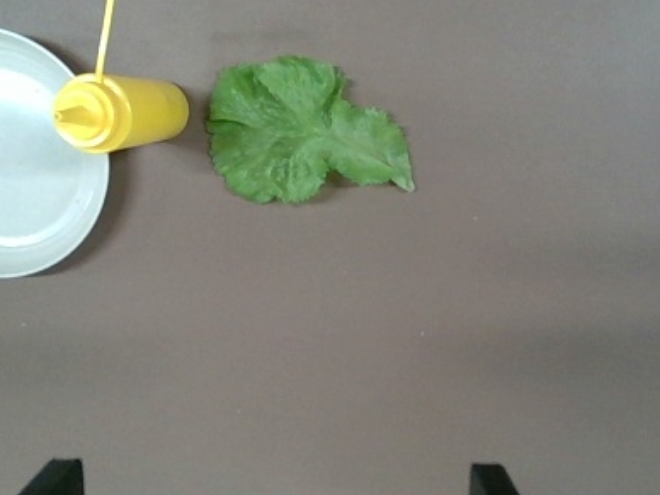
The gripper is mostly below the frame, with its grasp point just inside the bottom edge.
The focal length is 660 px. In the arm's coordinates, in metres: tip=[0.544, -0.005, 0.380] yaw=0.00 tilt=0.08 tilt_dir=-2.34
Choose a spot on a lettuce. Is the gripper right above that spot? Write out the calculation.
Lettuce: pixel (284, 126)
Spot straight below the gripper: (334, 231)
Gap right in the image ~ -0.037 m
Gap up in the image ~ 0.084 m
Image right, in the arm's axes = (cos(yaw), sin(yaw)) = (cos(0.00), sin(0.00)) = (1.000, 0.000)
Image up, in the arm's axes = (-sin(yaw), cos(yaw)) = (0.000, 1.000)
Move = gap right * image right + gap up * image up = -0.037 * (1.000, 0.000) + 0.084 * (0.000, 1.000) = (-0.037, 0.084) m
Target = tip + move = (0.544, -0.005) + (-0.037, 0.084) = (0.507, 0.079) m
Length of the move = sqrt((-0.037)**2 + 0.084**2) = 0.092 m
Lined up (within 0.02 m)? 0.092 >= 0.02, so no
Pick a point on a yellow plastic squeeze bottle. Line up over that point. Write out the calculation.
Yellow plastic squeeze bottle: pixel (104, 113)
Spot straight below the gripper: (334, 231)
Gap right in the image ~ -0.125 m
Gap up in the image ~ 0.094 m
Image right, in the arm's axes = (cos(yaw), sin(yaw)) = (cos(0.00), sin(0.00)) = (1.000, 0.000)
Image up, in the arm's axes = (-sin(yaw), cos(yaw)) = (0.000, 1.000)
Move = gap right * image right + gap up * image up = -0.125 * (1.000, 0.000) + 0.094 * (0.000, 1.000) = (-0.125, 0.094) m
Target = tip + move = (0.544, -0.005) + (-0.125, 0.094) = (0.419, 0.089) m
Length of the move = sqrt((-0.125)**2 + 0.094**2) = 0.156 m
Lined up already (within 0.02 m)? 0.156 >= 0.02, so no
